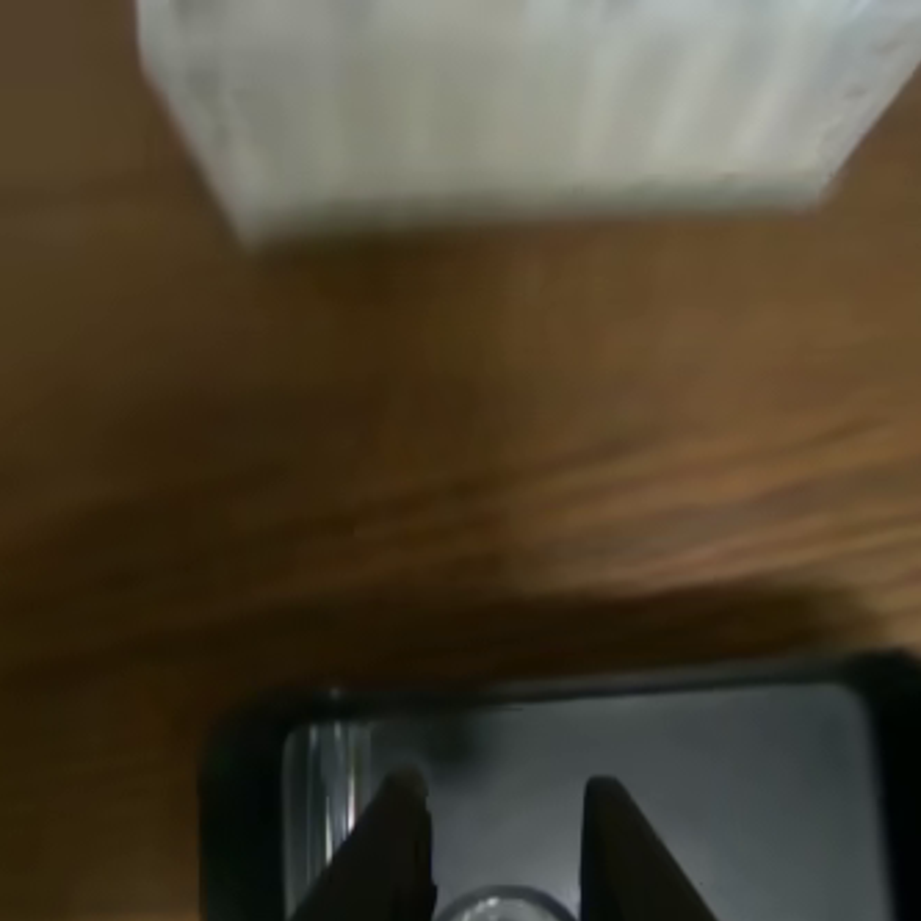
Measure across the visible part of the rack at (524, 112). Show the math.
Physical span ≈ 18.7 cm
Opposite edges: (175, 123), (875, 123)
Span in pixels = 875 − 175 = 700 px
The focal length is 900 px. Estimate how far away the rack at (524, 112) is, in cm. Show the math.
Depth = focal length × physical span ÷ span in pixels = 900 × 18.7 ÷ 700 = 24.0 cm
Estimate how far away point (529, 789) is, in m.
0.243
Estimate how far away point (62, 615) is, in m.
0.249
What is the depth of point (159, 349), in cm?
26.5
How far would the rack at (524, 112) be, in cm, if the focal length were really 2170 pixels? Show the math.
Depth = focal length × physical span ÷ span in pixels = 2170 × 18.7 ÷ 700 = 58.0 cm
